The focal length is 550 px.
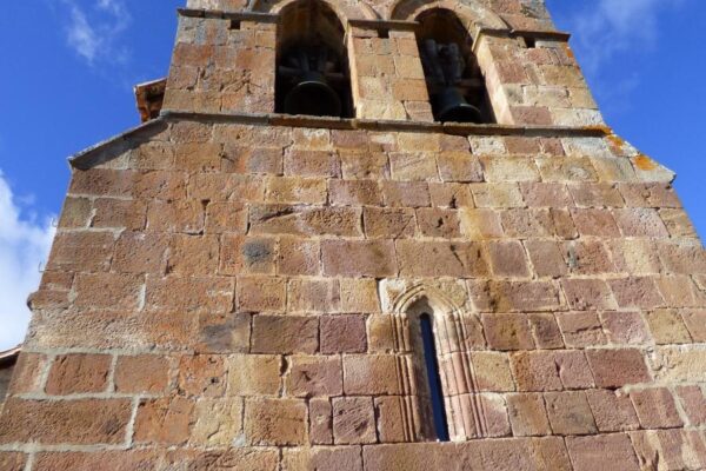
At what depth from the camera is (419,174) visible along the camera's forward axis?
13.5 feet

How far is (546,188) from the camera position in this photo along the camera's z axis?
4168 mm

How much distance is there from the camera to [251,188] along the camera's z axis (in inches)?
151

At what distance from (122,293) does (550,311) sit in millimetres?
2604

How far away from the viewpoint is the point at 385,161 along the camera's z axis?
165 inches

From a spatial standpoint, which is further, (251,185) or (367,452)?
(251,185)

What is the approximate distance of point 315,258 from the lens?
351 centimetres

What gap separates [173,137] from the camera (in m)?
4.14

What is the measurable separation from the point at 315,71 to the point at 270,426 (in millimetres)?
3877

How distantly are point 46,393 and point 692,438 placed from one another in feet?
11.3

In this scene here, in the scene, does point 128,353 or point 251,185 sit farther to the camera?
point 251,185

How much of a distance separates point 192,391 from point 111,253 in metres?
1.07

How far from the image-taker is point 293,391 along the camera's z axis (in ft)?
9.64

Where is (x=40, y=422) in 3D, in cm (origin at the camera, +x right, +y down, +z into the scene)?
(-154, 92, 269)

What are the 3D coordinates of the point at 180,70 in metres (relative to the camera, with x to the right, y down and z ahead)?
(-1.53, -1.47, 4.84)

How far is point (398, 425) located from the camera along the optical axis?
2.87 m

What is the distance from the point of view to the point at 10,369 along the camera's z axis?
150 inches

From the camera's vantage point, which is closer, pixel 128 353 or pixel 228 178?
pixel 128 353

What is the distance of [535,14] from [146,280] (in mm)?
5229

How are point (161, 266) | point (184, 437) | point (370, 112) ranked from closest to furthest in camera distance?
point (184, 437) → point (161, 266) → point (370, 112)

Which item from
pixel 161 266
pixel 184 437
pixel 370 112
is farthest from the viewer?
pixel 370 112

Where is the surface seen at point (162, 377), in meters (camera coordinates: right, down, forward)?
(-1.01, 0.76, 2.91)

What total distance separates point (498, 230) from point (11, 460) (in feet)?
10.2
